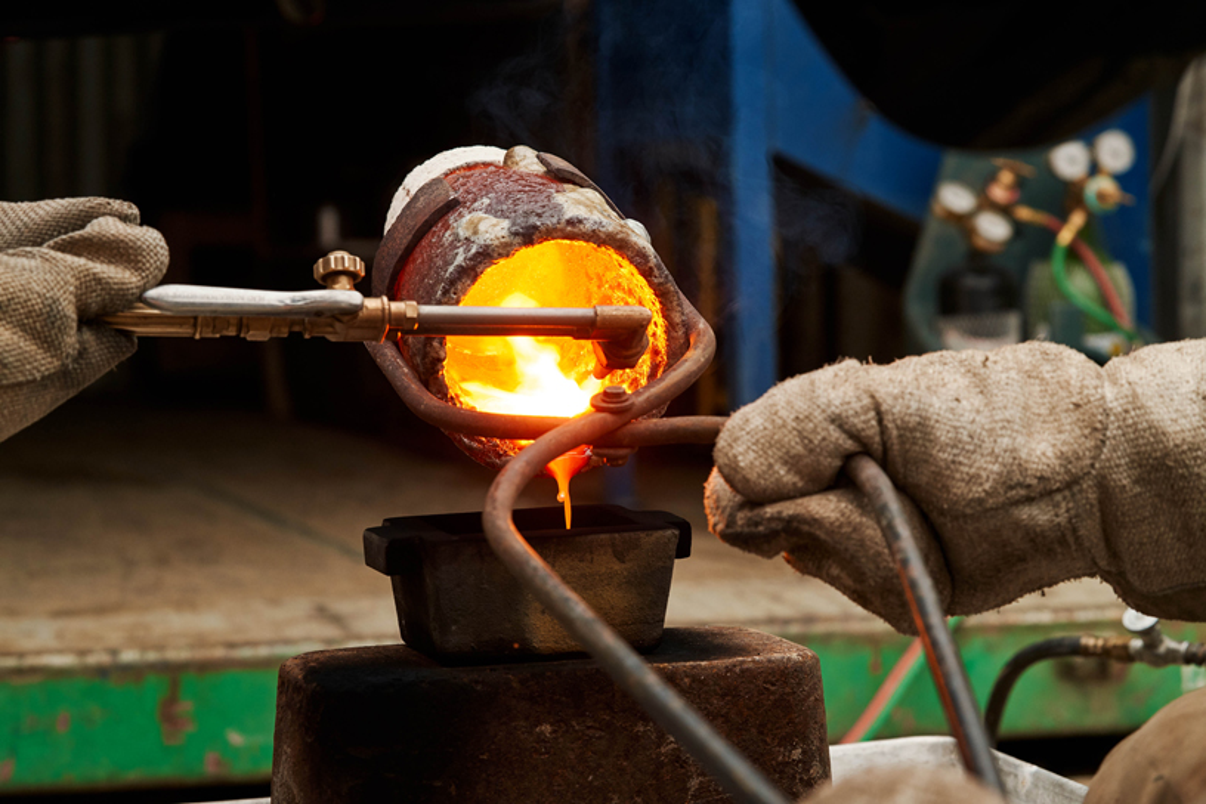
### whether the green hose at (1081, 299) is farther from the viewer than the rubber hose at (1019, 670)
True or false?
true

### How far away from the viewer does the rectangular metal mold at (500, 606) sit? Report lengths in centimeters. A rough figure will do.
73 centimeters

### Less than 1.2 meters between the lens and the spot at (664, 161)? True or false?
false

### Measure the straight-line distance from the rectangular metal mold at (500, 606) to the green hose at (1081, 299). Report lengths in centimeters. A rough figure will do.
137 centimeters

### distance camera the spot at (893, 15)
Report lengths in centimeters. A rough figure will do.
171 centimeters

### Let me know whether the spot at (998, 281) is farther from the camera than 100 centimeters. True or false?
true

